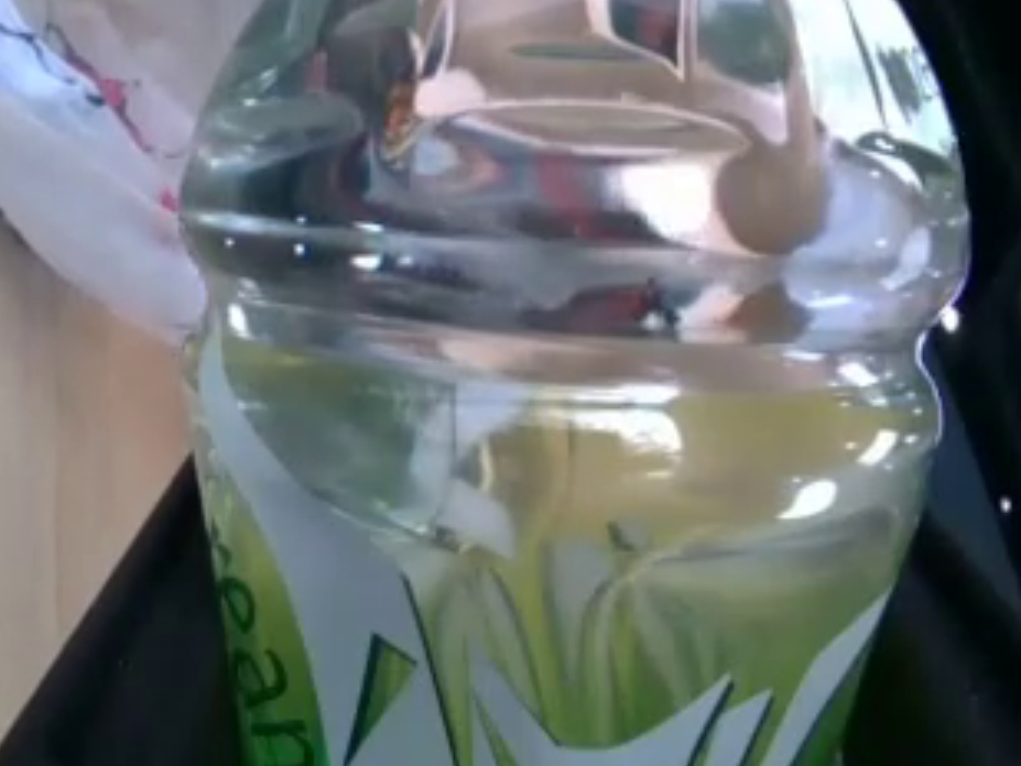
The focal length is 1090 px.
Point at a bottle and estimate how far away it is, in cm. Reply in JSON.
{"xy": [576, 219], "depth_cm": 7.8}
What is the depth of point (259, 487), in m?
0.084
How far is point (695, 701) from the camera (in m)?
0.084
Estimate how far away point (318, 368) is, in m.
0.082
